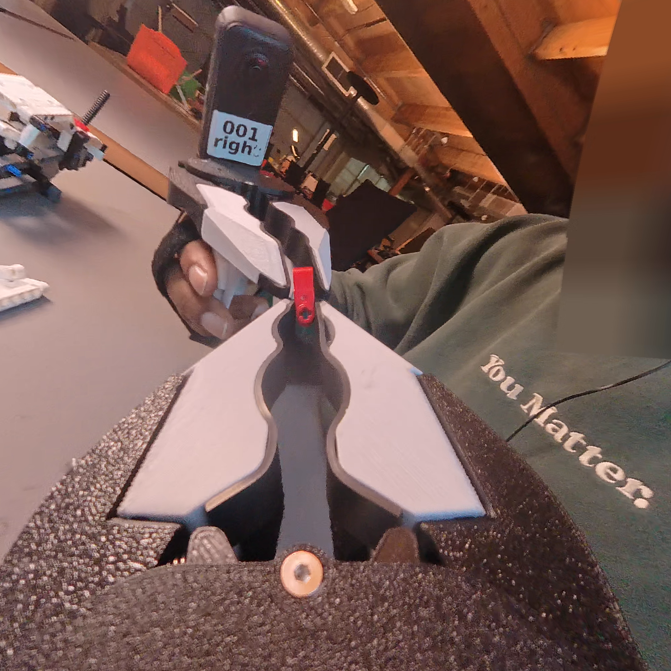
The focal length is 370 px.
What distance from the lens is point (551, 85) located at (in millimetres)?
3999

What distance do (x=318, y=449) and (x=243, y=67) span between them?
0.956 ft

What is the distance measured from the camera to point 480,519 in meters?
0.065

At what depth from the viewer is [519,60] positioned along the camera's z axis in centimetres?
376.6

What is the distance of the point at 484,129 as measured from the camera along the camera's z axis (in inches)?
173.05

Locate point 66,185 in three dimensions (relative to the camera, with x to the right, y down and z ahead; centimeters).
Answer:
(-30.2, -16.7, 39.2)

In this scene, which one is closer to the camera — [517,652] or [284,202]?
[517,652]

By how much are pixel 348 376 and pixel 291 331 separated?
1.28 inches

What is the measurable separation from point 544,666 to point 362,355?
7.2 cm

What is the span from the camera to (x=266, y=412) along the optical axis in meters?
0.084

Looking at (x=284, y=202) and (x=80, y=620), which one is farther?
(x=284, y=202)

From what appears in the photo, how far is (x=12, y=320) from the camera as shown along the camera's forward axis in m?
0.207

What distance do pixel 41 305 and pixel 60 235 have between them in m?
0.113

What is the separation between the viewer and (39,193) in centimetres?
33.7

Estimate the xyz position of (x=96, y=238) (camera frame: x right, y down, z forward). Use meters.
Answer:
(-0.239, -0.095, 0.349)

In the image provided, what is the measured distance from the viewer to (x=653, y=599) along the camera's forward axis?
0.184m

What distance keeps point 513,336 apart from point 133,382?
0.947 ft

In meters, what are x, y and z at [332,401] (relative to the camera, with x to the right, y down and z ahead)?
(-0.002, 0.020, 0.107)

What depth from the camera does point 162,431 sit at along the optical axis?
77 mm

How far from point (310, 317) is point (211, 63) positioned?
184 millimetres
